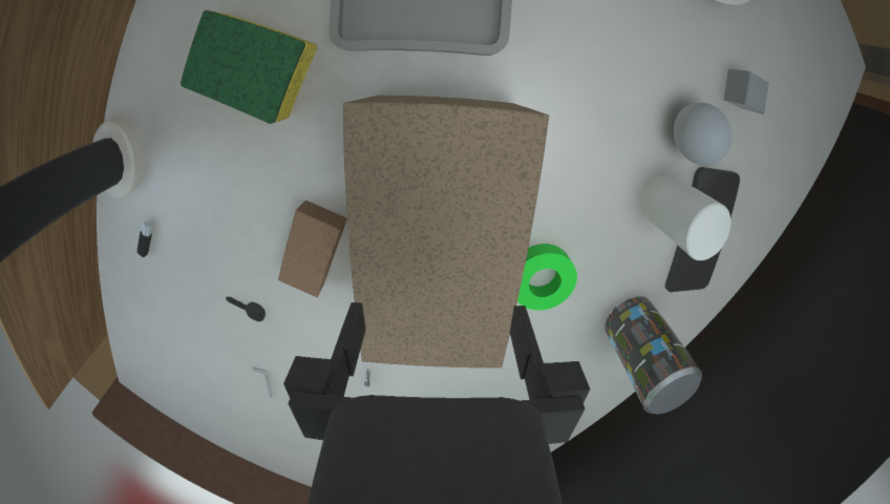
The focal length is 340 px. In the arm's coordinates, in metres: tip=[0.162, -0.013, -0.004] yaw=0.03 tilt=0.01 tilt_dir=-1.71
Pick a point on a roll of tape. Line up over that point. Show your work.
Roll of tape: at (553, 288)
Going straight down, the gripper lands at: (439, 244)
Gap right in the picture ~ 0.112 m
Gap up in the picture ~ -0.089 m
Picture right, in the arm's axes = (cos(yaw), sin(yaw)) = (cos(0.03), sin(0.03)) = (1.000, 0.030)
Picture up, in the arm's axes = (-sin(yaw), cos(yaw)) = (-0.030, 1.000)
Move = gap right * picture right + gap up * picture up = 0.112 * (1.000, 0.030) + (-0.089) * (-0.030, 1.000) = (0.115, -0.086) m
Goal = tip + move = (0.162, -0.013) + (0.115, -0.086) = (0.277, -0.099) m
Distance to move = sqrt(0.115**2 + (-0.086)**2) = 0.144 m
Lined up to begin with (within 0.02 m)? 0.144 >= 0.02, so no
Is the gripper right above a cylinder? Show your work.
Cylinder: at (686, 216)
Going straight down, the gripper lands at: (439, 244)
Gap right in the picture ~ 0.195 m
Gap up in the picture ~ 0.016 m
Picture right, in the arm's axes = (cos(yaw), sin(yaw)) = (cos(0.03), sin(0.03)) = (1.000, 0.030)
Picture up, in the arm's axes = (-sin(yaw), cos(yaw)) = (-0.030, 1.000)
Move = gap right * picture right + gap up * picture up = 0.195 * (1.000, 0.030) + 0.016 * (-0.030, 1.000) = (0.195, 0.022) m
Goal = tip + move = (0.162, -0.013) + (0.195, 0.022) = (0.357, 0.009) m
Distance to move = sqrt(0.195**2 + 0.022**2) = 0.196 m
Lined up (within 0.02 m)? 0.196 >= 0.02, so no
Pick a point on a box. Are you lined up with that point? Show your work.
Box: at (440, 224)
Going straight down, the gripper lands at: (439, 244)
Gap right in the picture ~ 0.000 m
Gap up in the picture ~ 0.013 m
Picture right, in the arm's axes = (cos(yaw), sin(yaw)) = (cos(0.03), sin(0.03)) = (1.000, 0.030)
Picture up, in the arm's axes = (-sin(yaw), cos(yaw)) = (-0.030, 1.000)
Move = gap right * picture right + gap up * picture up = 0.000 * (1.000, 0.030) + 0.013 * (-0.030, 1.000) = (0.000, 0.013) m
Goal = tip + move = (0.162, -0.013) + (0.000, 0.013) = (0.162, 0.000) m
Distance to move = sqrt(0.000**2 + 0.013**2) = 0.013 m
Lined up (within 0.02 m)? 0.013 < 0.02, so yes
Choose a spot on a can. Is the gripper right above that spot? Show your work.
Can: at (652, 355)
Going straight down, the gripper lands at: (439, 244)
Gap right in the picture ~ 0.202 m
Gap up in the picture ~ -0.116 m
Picture right, in the arm's axes = (cos(yaw), sin(yaw)) = (cos(0.03), sin(0.03)) = (1.000, 0.030)
Picture up, in the arm's axes = (-sin(yaw), cos(yaw)) = (-0.030, 1.000)
Move = gap right * picture right + gap up * picture up = 0.202 * (1.000, 0.030) + (-0.116) * (-0.030, 1.000) = (0.205, -0.110) m
Goal = tip + move = (0.162, -0.013) + (0.205, -0.110) = (0.367, -0.123) m
Distance to move = sqrt(0.205**2 + (-0.110)**2) = 0.233 m
Lined up (within 0.02 m)? 0.233 >= 0.02, so no
